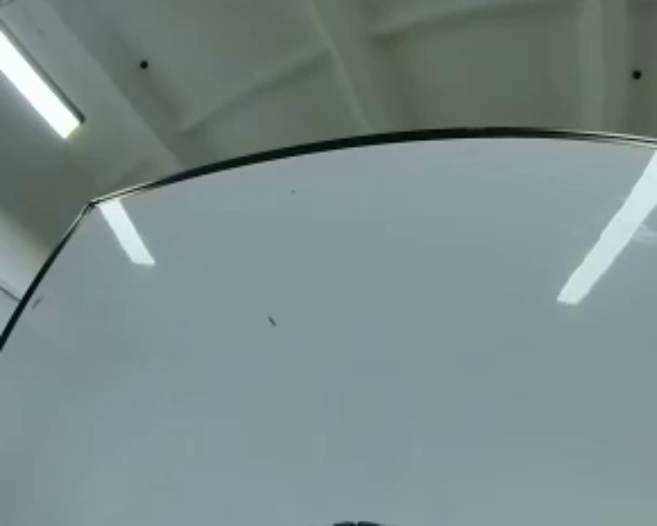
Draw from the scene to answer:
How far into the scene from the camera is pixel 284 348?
9.28 inches

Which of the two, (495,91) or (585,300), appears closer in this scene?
(585,300)

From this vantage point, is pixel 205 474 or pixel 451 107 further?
pixel 451 107

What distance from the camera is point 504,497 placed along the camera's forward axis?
13.1 cm

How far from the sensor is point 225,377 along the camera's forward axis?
231 mm

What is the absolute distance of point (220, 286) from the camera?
30.3 cm

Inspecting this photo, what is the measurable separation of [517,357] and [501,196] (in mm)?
171

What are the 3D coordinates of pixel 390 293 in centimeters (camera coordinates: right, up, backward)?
(4.5, -2.1, -24.7)

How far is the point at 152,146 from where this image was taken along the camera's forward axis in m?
2.75

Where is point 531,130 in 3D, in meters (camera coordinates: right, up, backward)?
(0.241, 0.173, -0.386)

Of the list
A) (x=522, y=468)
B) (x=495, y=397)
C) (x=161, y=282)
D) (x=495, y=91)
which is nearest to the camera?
(x=522, y=468)

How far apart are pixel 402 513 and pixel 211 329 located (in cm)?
19.9

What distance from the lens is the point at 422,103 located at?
2.53 meters

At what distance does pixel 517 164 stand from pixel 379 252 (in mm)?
190

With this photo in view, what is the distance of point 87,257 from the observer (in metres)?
0.43

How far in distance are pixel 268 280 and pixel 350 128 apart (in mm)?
2725

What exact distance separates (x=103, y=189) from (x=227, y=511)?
12.152ft

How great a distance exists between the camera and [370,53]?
7.606 feet

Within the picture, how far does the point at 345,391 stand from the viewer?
19.9cm

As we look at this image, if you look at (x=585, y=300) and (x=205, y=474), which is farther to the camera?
(x=585, y=300)

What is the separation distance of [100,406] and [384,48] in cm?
267.4

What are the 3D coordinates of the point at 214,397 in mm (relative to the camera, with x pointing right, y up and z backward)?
(-82, -91, -220)

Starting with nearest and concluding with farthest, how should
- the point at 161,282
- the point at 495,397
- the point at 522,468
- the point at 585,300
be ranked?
1. the point at 522,468
2. the point at 495,397
3. the point at 585,300
4. the point at 161,282
